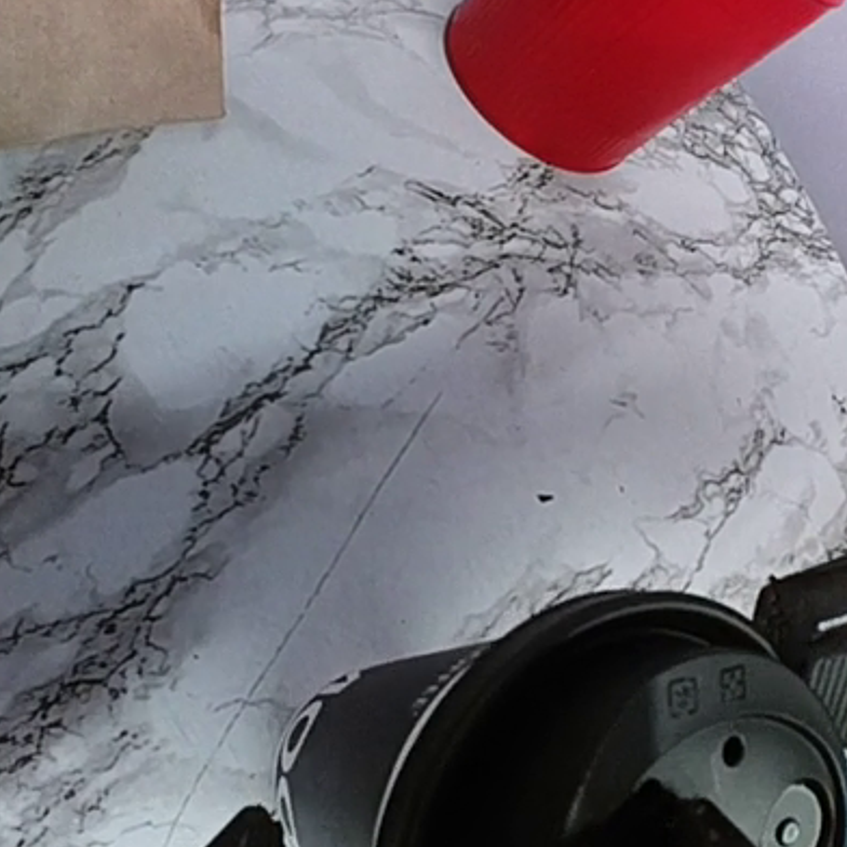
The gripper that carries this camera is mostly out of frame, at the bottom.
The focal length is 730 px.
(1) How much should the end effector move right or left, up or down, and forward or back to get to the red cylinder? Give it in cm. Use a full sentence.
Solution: The red cylinder is 4.3 cm right, 13.1 cm up and 21.3 cm forward.
